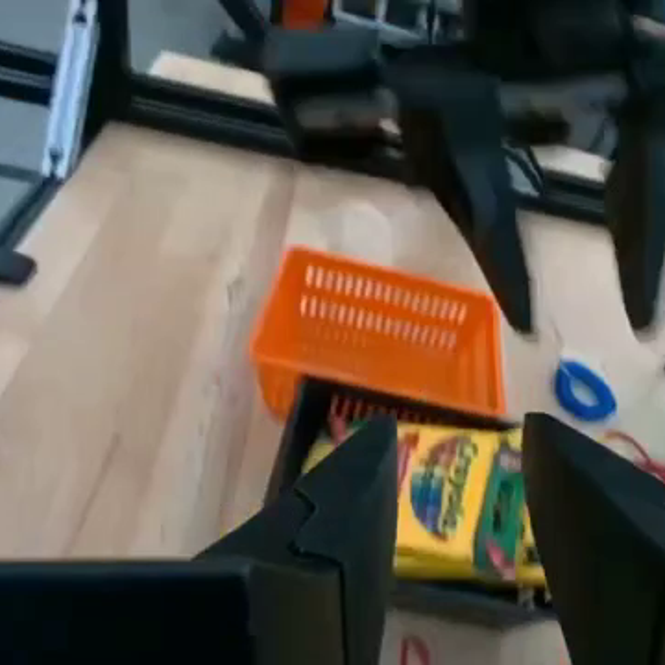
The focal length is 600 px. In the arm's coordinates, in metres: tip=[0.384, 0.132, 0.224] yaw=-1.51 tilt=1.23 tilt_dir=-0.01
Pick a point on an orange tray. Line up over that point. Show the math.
Orange tray: at (366, 326)
Where the gripper would land: below the picture
Error right in the picture ~ 0.006 m
Error up in the picture ~ 0.268 m
Picture right, in the arm's axes = (cos(yaw), sin(yaw)) = (cos(-1.51), sin(-1.51)) = (0.061, -0.998)
Picture up, in the arm's axes = (-sin(yaw), cos(yaw)) = (0.998, 0.061)
Move = error right * picture right + error up * picture up = 0.006 * (0.061, -0.998) + 0.268 * (0.998, 0.061) = (0.268, 0.010) m
Goal = tip + move = (0.384, 0.132) + (0.268, 0.010) = (0.652, 0.142) m
Length of the move = sqrt(0.268**2 + 0.010**2) = 0.268 m
Lined up before moving (within 0.02 m)? 0.268 >= 0.02, so no
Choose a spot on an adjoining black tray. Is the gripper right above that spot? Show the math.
Adjoining black tray: at (460, 601)
Where the gripper would land: below the picture
Error right in the picture ~ 0.055 m
Error up in the picture ~ 0.056 m
Picture right, in the arm's axes = (cos(yaw), sin(yaw)) = (cos(-1.51), sin(-1.51)) = (0.061, -0.998)
Picture up, in the arm's axes = (-sin(yaw), cos(yaw)) = (0.998, 0.061)
Move = error right * picture right + error up * picture up = 0.055 * (0.061, -0.998) + 0.056 * (0.998, 0.061) = (0.059, -0.051) m
Goal = tip + move = (0.384, 0.132) + (0.059, -0.051) = (0.443, 0.081) m
Length of the move = sqrt(0.059**2 + (-0.051)**2) = 0.078 m
Lined up (within 0.02 m)? 0.078 >= 0.02, so no
